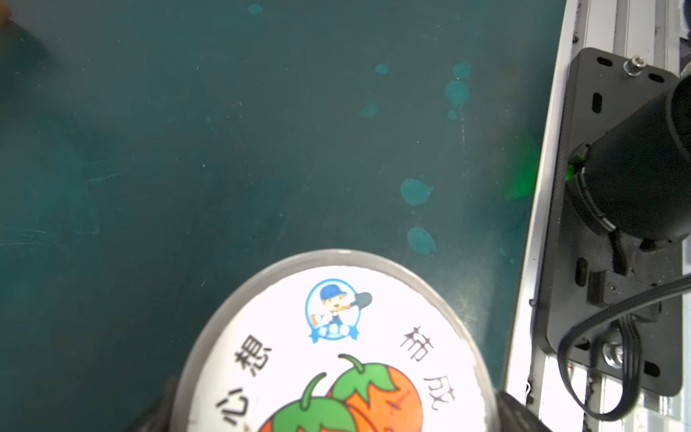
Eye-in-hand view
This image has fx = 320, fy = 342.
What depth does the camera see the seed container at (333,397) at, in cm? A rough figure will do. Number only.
8

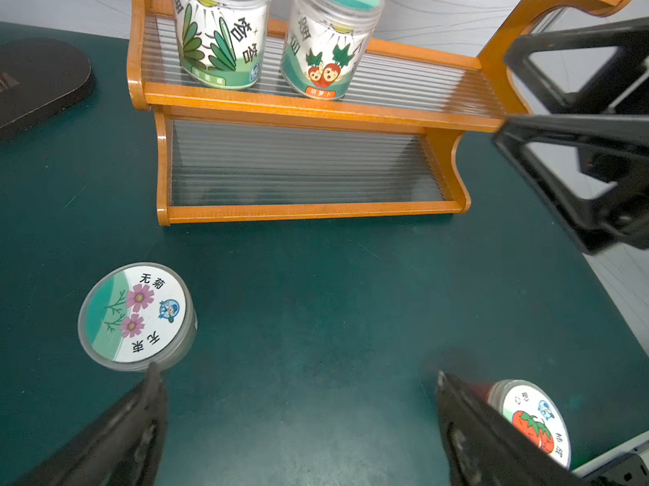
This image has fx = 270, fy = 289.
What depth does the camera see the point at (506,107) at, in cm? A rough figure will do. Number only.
42

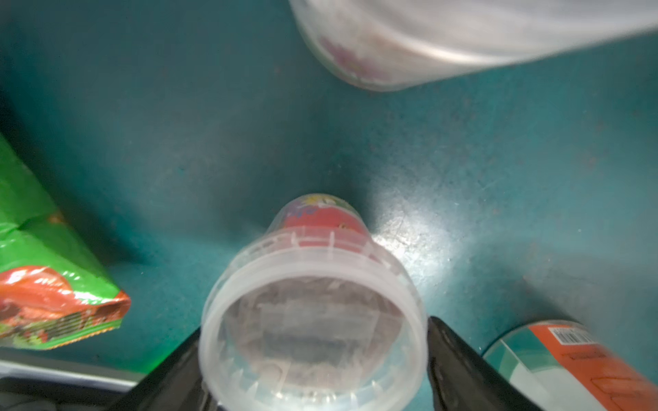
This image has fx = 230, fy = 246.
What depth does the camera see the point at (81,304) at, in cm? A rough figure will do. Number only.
11

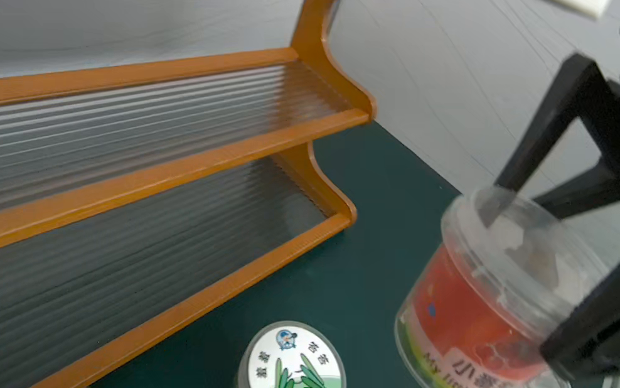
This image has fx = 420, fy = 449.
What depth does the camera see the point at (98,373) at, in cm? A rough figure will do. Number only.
35

